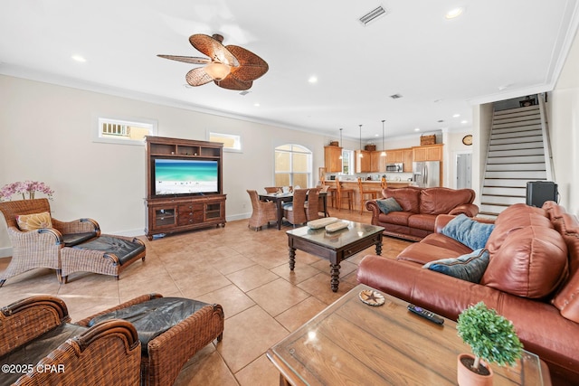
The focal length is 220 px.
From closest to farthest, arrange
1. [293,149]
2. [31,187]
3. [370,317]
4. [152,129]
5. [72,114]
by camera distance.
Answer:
[370,317] < [31,187] < [72,114] < [152,129] < [293,149]

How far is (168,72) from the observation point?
349cm

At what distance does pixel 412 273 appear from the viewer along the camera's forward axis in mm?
1348

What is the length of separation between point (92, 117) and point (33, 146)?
0.93 meters

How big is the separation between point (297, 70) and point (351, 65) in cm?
82

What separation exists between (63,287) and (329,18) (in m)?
4.06

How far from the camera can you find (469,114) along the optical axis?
19.8 feet

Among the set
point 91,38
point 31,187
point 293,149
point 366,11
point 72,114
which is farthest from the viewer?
point 293,149

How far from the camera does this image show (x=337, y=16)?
229 cm

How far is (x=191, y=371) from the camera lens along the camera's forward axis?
140 centimetres

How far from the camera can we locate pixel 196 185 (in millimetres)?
4867

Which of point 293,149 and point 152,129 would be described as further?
point 293,149

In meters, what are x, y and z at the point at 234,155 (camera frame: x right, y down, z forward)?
(-1.44, -0.98, 5.83)

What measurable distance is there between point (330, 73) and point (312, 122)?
321 cm

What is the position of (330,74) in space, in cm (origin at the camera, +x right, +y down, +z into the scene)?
(67, -192, 360)

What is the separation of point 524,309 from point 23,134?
589 centimetres

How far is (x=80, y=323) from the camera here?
126 cm

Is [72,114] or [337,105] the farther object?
[337,105]

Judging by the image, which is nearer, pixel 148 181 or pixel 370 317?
pixel 370 317

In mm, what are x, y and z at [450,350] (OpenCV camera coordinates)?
(645, 628, 885)

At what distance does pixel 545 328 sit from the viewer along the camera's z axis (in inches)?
34.9

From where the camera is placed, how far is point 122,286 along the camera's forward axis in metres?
2.46

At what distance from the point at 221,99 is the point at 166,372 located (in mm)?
4672
